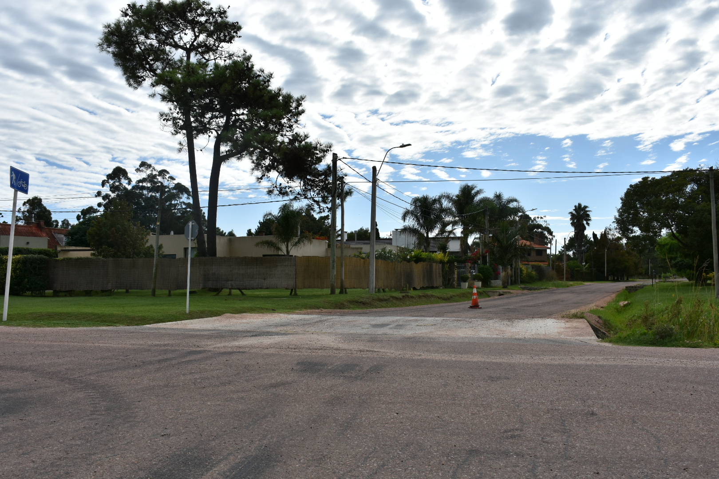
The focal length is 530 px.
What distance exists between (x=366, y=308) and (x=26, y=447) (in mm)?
19292

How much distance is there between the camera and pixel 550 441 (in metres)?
3.93

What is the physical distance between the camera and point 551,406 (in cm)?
493

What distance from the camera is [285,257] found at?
2598 cm

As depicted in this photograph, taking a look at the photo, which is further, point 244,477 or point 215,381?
point 215,381

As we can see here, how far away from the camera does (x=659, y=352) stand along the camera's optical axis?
8.56m

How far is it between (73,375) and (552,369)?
593 cm

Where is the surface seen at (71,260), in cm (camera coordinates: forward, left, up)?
(2883, 1568, -112)

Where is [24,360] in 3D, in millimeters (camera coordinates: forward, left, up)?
(7285, 4618, -1672)

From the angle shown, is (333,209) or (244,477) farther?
(333,209)

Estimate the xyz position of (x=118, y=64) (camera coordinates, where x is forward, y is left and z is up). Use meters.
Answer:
(30.58, 13.94, 10.09)

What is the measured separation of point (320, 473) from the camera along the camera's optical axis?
3.34 meters

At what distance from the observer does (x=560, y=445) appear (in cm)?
383

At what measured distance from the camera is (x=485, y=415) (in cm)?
461

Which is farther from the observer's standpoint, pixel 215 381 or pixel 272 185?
pixel 272 185

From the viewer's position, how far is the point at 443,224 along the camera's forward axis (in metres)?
45.7

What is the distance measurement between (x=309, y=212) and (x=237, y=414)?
4320 cm

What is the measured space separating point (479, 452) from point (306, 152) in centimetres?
2717

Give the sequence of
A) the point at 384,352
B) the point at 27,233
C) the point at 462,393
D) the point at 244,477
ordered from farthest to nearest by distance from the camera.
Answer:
the point at 27,233 > the point at 384,352 > the point at 462,393 > the point at 244,477

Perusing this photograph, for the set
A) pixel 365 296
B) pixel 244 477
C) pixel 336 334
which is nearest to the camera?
pixel 244 477

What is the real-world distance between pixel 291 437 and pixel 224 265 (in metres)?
23.4

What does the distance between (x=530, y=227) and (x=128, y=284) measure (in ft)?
172

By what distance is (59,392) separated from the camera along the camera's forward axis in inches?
216
